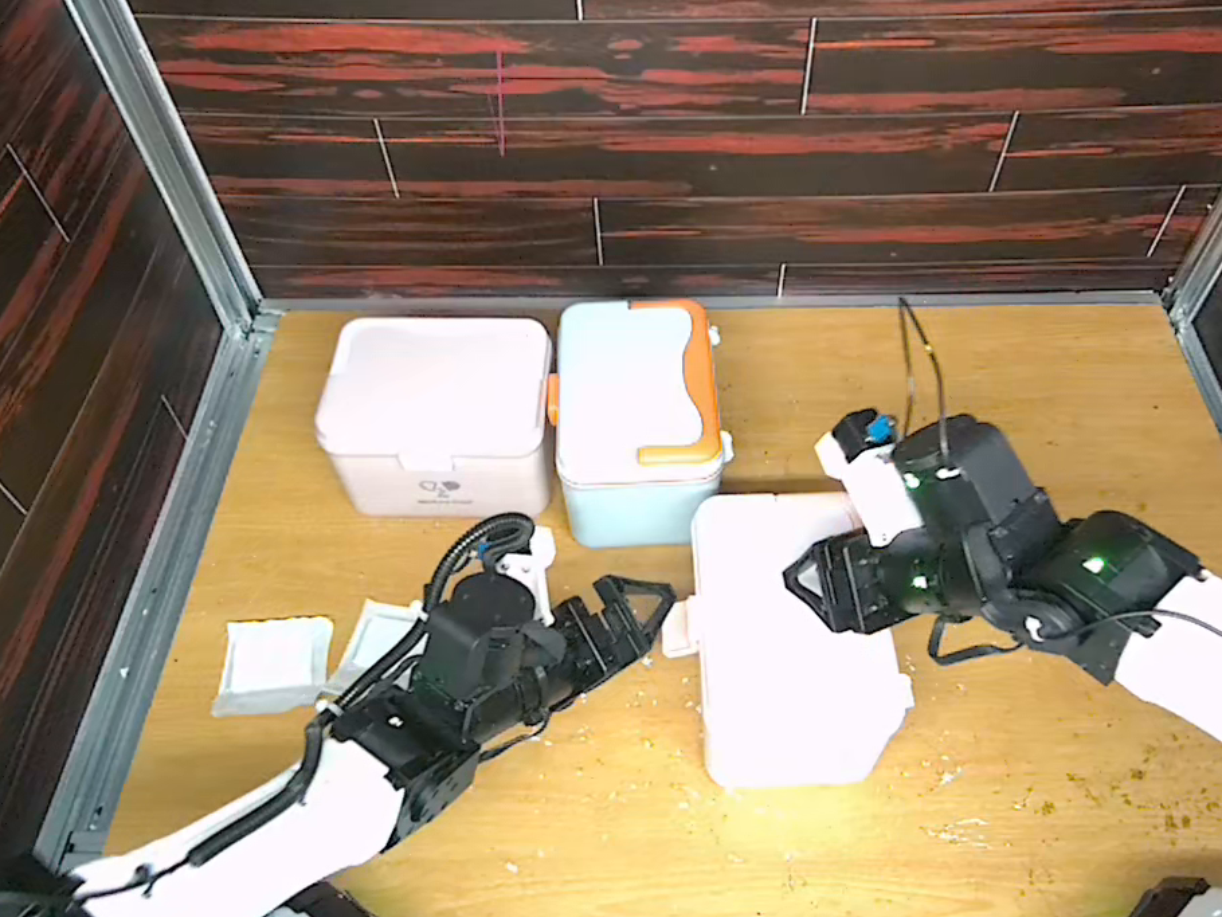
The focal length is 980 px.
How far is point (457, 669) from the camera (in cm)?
63.3
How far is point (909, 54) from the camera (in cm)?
98.6
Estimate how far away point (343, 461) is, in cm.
95.0
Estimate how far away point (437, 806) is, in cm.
63.0
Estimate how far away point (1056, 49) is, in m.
0.975
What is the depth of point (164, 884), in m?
0.470
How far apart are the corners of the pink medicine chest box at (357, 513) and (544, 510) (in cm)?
19.1
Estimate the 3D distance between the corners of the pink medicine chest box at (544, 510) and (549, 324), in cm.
19.1
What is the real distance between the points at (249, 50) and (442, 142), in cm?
20.4
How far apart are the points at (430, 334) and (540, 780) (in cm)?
44.1
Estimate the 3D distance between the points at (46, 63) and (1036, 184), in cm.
100.7
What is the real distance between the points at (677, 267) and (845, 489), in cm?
58.4
